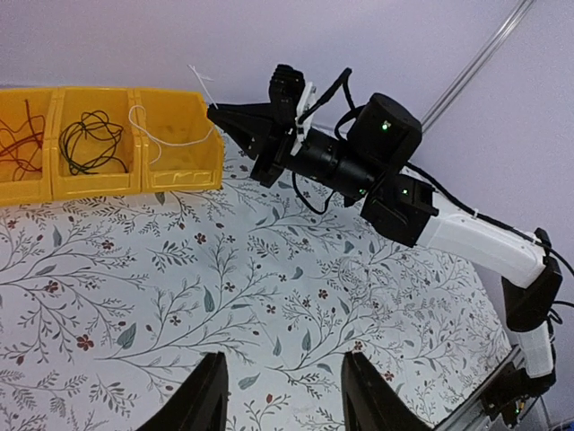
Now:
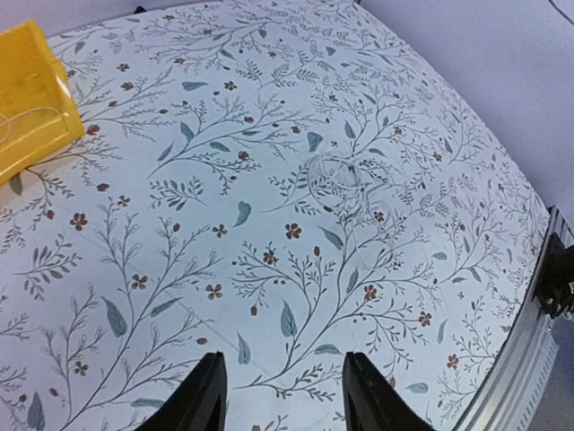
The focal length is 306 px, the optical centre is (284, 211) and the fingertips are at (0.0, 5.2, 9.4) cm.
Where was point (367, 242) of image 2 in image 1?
[364, 316]
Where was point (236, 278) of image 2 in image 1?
[284, 307]
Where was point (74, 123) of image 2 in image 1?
[217, 180]
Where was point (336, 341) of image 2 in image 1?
[331, 364]
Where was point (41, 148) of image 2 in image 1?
[190, 185]
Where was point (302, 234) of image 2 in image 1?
[327, 298]
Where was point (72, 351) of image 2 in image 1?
[173, 308]
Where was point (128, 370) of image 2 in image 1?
[206, 332]
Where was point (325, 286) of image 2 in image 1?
[332, 331]
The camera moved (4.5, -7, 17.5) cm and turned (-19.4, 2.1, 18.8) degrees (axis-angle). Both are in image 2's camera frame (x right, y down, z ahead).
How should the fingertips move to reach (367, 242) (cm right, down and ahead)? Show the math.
In image 1: (364, 316)
Lens distortion: too large to triangulate
Estimated depth ≈ 30.7 cm
Right of the camera ≈ 8.6 cm
Down from the camera ≈ 3.2 cm
Offset = (right, down, depth) - fingertips = (8.6, 3.2, 30.7) - (0.0, 5.2, 9.4) = (8.6, -2.0, 21.3) cm
If I closed now, would that point be between the fingertips? no
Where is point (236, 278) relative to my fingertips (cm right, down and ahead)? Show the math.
In image 1: (284, 307)
Lens distortion: small
Corrected for the turn = (284, 307) rotated by (19.4, -2.1, -18.8) degrees = (286, 199)
Disparity in y = 199 - 278 = -79 px
Pixels from centre = 199 - 211 = -12 px
Depth = (focal length × move down - pixels from centre × move ahead) / disparity = (306 × (-7) - (-12) × 17.5) / (-79) = (-2142 - (-210)) / (-79) = -1932 / (-79) = 24.5 cm
Right of the camera ≈ -3.9 cm
Down from the camera ≈ 5.5 cm
Offset = (right, down, depth) - fingertips = (-3.9, 5.5, 24.5) - (0.0, 5.2, 9.4) = (-3.9, 0.3, 15.1) cm
If I closed now, would that point be between the fingertips? no
